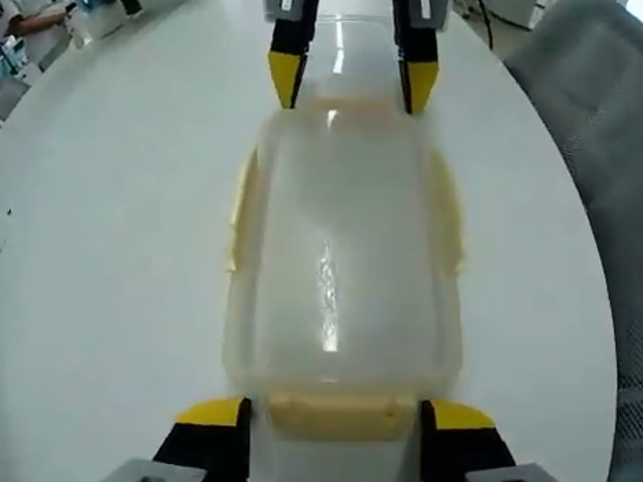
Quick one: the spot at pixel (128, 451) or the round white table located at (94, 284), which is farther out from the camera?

the round white table located at (94, 284)

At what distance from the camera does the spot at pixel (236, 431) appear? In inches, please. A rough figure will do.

3 inches

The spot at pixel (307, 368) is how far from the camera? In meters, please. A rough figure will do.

0.12 meters

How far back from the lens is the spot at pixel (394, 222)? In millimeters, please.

154 millimeters

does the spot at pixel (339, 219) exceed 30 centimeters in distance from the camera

no

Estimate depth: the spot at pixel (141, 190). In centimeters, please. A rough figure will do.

18 centimeters

